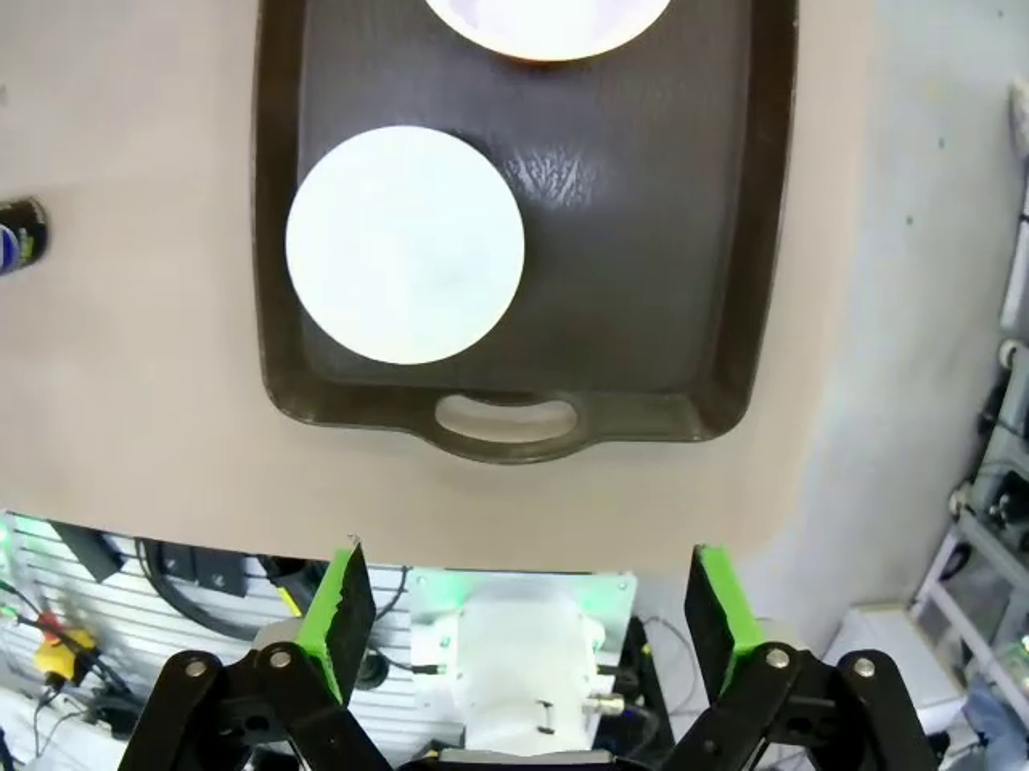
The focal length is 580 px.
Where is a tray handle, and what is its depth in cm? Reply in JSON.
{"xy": [487, 432], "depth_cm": 35.0}
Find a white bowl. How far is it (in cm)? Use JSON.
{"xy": [405, 240], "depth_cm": 25.5}
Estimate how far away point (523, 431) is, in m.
0.352
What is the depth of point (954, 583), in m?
1.726
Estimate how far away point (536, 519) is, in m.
0.394
